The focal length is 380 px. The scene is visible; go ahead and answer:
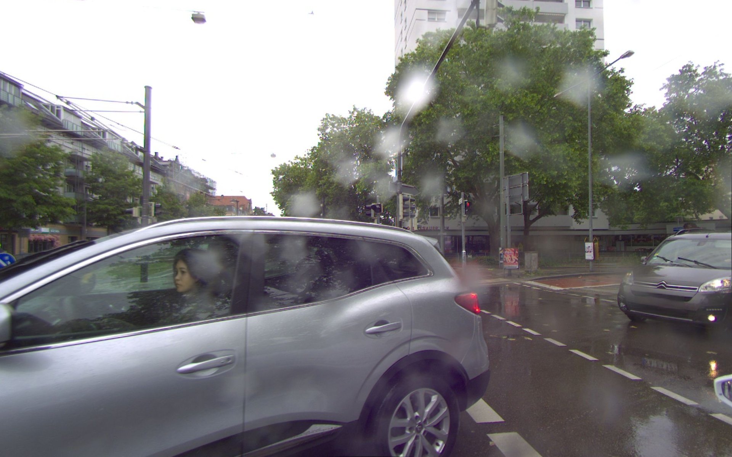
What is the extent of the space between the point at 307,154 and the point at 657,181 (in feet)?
154

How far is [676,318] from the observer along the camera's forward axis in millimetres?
6186

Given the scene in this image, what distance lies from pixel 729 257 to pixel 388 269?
8363 mm

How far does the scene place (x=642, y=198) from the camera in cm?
3816

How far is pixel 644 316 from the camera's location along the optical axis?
6505 mm

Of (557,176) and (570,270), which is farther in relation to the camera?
(557,176)

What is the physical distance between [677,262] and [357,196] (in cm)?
4806

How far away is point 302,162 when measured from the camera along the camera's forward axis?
2847 inches

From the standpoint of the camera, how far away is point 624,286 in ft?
22.2

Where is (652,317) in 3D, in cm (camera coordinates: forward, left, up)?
(645, -487, -142)

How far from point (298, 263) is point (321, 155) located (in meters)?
56.0

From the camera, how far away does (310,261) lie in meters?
2.23

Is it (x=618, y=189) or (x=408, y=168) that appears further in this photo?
(x=618, y=189)

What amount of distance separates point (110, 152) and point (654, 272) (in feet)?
221

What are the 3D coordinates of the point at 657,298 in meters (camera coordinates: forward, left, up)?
(6.36, -4.89, -1.09)

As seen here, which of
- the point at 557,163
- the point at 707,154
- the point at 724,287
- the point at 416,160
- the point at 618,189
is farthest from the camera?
the point at 707,154

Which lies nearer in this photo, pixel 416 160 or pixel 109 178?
pixel 416 160

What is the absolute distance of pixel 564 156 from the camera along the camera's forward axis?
24.3 meters

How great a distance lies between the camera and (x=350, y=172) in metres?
55.4

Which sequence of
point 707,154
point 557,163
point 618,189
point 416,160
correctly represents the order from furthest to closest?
point 707,154 → point 618,189 → point 416,160 → point 557,163

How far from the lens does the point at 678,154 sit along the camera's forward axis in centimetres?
4501

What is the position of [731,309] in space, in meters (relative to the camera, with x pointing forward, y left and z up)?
(5.86, -5.65, -1.18)

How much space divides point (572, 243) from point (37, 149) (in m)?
58.7
